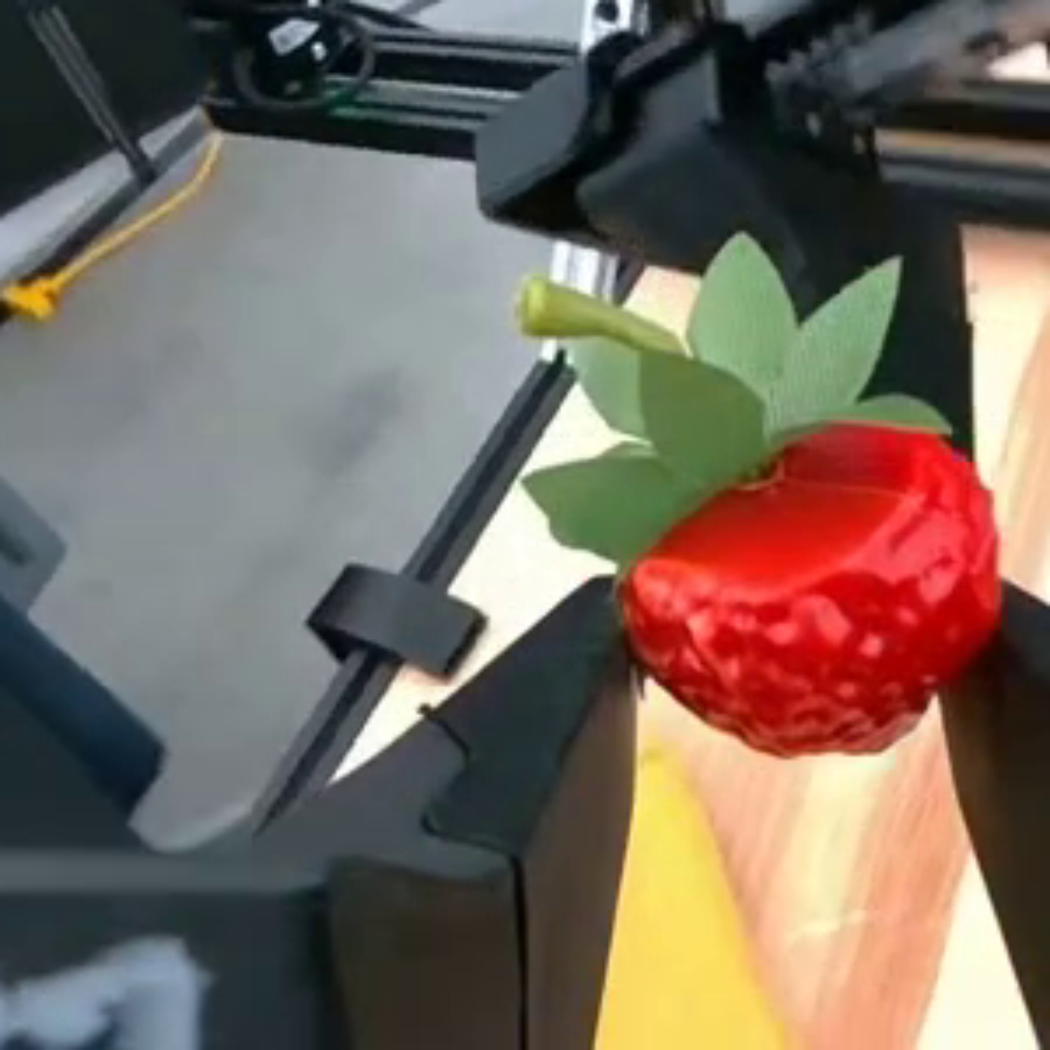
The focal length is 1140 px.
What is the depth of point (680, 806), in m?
0.301
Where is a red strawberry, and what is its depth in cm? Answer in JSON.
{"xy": [806, 600], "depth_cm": 8.6}
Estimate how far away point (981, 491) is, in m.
0.095
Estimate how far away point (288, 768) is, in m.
0.347
